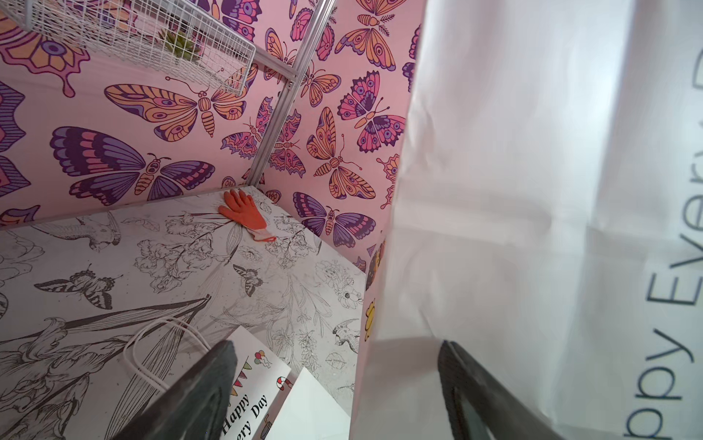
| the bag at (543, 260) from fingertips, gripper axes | 0.07 m to the right, 0.04 m up, 0.01 m forward. |
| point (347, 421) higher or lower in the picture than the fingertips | Lower. |
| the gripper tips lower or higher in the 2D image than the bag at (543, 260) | Lower. |
